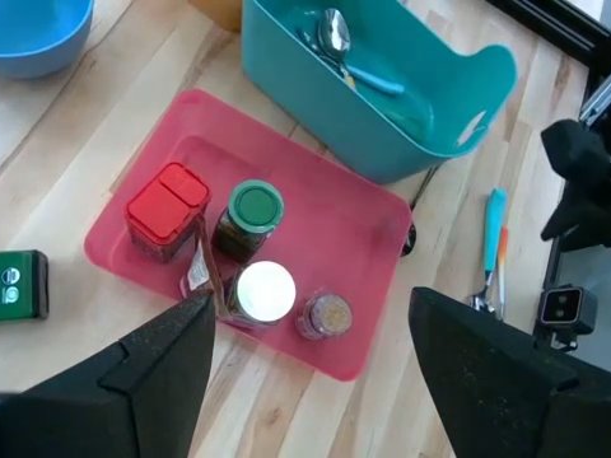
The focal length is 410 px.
Bucketing x into two bins where bin 0 is the right half, which does the part of the red-lidded container at x=164, y=209 fall in, column 0 or column 1?
A: column 0 B: column 1
B: column 1
Would tapping the red-lidded container at x=164, y=209 from the right move it closer to the middle of the image?
A: yes B: no
B: no
